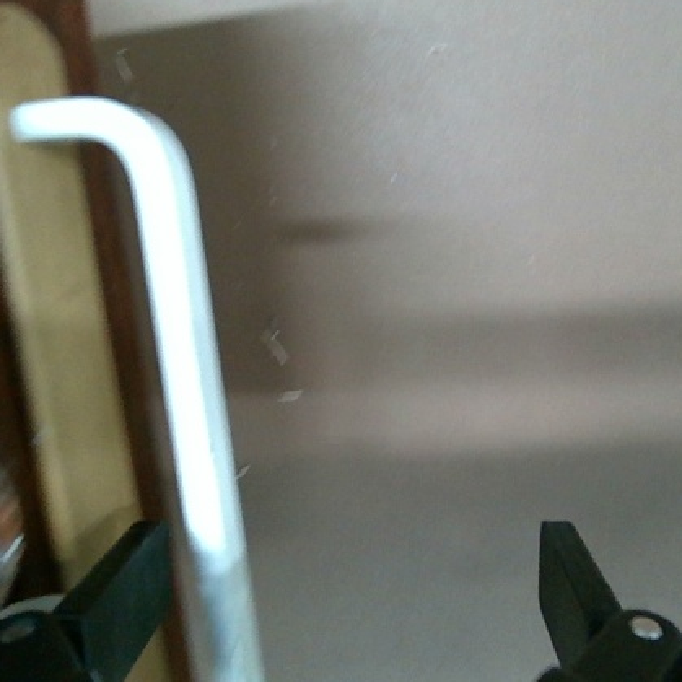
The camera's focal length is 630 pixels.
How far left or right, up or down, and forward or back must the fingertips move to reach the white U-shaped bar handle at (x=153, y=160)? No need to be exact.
The fingertips need to go 4 cm left, 9 cm up and 2 cm back.

